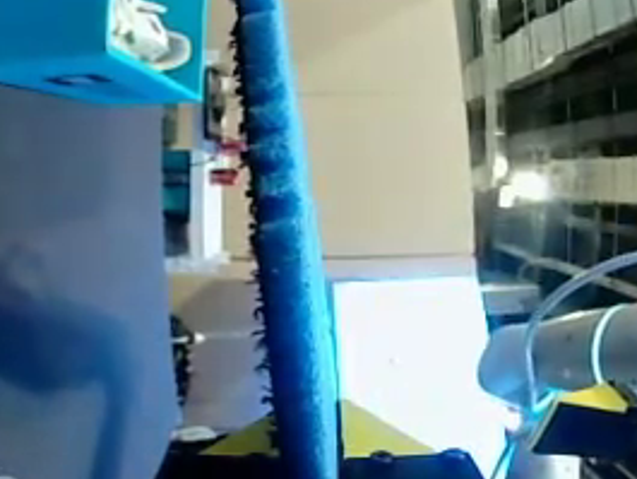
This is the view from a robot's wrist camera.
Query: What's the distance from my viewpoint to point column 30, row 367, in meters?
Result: 0.44 meters
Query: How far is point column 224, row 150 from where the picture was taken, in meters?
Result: 1.93 meters
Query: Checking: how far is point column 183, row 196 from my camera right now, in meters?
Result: 1.80 meters
